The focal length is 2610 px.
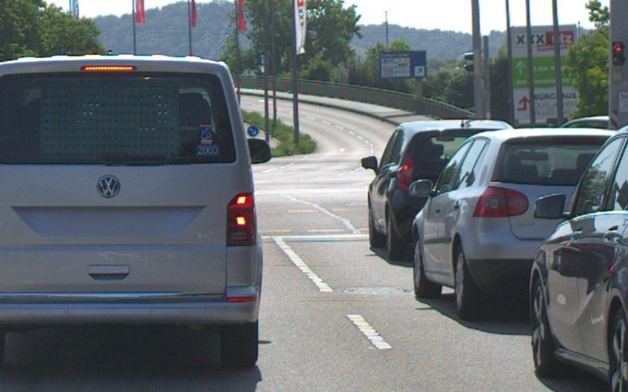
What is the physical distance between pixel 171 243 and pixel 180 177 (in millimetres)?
401

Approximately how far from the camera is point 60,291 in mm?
15626

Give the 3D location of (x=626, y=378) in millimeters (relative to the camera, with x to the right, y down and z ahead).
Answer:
(1621, 943, 13657)

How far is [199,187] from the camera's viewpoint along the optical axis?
51.4ft

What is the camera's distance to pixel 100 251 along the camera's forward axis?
15.6 m

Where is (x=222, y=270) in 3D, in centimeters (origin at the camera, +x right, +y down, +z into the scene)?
(-55, 44, 1564)

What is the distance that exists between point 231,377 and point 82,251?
1.24 meters

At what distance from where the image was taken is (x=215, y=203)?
15.7 m

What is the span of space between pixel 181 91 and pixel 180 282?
3.81 ft

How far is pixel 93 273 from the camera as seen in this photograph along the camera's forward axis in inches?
614

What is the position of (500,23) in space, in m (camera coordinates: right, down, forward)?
(4.63, -4.25, 65.12)

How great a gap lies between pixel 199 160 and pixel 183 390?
4.57 ft

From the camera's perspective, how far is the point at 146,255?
51.2ft

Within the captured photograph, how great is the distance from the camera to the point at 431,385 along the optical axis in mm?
15514

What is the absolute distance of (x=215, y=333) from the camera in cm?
1594

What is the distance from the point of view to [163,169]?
15611 millimetres
